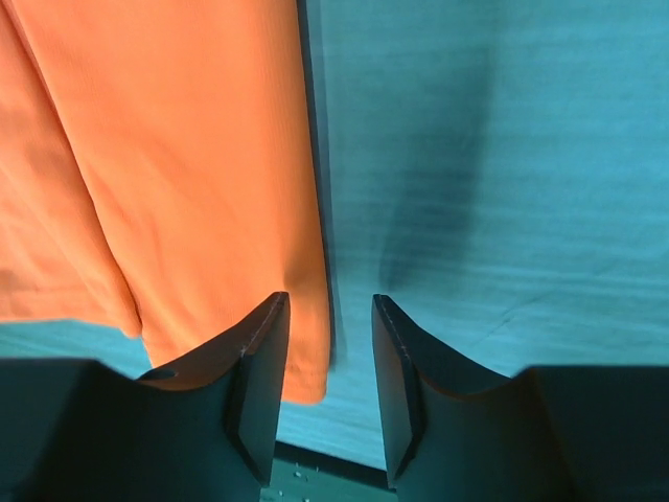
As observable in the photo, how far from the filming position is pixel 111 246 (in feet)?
0.620

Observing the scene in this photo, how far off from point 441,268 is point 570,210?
4.4 cm

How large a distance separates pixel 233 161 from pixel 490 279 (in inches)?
3.91

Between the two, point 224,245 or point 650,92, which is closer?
point 650,92

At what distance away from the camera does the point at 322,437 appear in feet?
0.719

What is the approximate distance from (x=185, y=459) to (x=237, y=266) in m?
0.121

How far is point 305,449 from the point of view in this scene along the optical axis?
0.758ft

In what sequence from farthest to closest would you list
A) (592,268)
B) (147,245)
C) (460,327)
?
(147,245)
(460,327)
(592,268)

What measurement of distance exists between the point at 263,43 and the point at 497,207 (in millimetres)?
86

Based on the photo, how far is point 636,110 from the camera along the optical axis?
0.334 ft

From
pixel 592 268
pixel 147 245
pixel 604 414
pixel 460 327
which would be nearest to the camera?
pixel 604 414

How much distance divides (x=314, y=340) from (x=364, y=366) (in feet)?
0.087

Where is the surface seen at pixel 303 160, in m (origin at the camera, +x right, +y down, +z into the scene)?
(-0.011, -0.030, 0.136)

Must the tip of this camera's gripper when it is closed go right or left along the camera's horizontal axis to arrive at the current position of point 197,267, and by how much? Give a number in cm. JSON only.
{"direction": "left", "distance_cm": 5.9}

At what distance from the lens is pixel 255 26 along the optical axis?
0.392ft

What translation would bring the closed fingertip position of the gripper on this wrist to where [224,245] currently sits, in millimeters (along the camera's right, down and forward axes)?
(-44, -20, 21)

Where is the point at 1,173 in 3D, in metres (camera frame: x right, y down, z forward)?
(-0.161, -0.037, 0.195)

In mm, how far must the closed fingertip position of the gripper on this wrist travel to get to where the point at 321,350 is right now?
36

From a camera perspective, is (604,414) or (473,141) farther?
(473,141)

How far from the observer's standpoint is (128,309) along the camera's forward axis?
0.670 feet

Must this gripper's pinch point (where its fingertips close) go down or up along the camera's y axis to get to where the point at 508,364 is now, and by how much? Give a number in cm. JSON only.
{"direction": "down", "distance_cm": 2.5}

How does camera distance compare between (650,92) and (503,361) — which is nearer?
(650,92)

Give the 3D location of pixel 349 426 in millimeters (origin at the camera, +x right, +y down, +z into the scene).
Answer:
(7, 89, 206)

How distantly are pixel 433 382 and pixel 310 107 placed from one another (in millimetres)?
94

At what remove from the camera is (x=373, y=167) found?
133 millimetres

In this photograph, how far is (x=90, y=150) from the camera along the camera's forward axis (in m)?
0.168

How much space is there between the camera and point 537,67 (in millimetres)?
104
